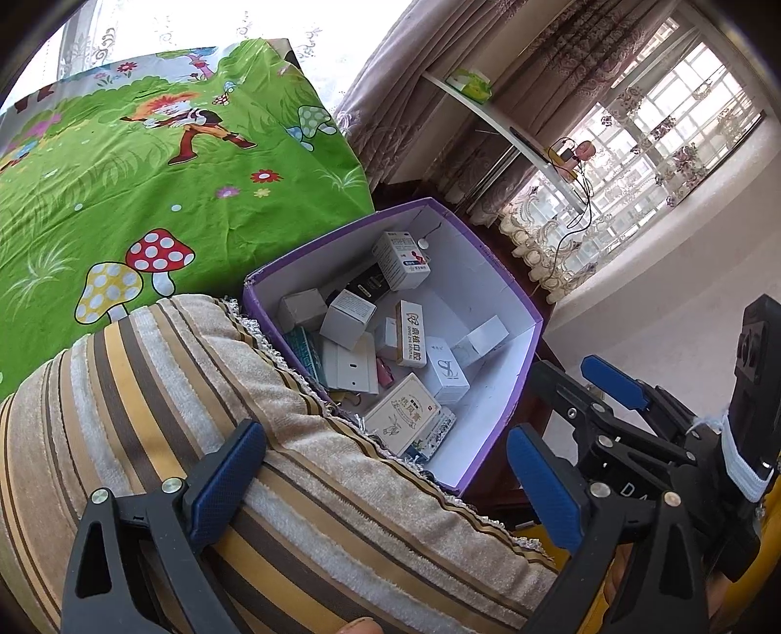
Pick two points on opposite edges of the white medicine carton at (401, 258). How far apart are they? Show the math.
True span ≈ 5.7 cm
Endpoints: (381, 269), (420, 249)
Span in the image = √((420 − 381)² + (269 − 249)²) = 44 px
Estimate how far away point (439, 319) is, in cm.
45.2
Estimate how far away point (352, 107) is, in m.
0.78
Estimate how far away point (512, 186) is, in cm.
133.2
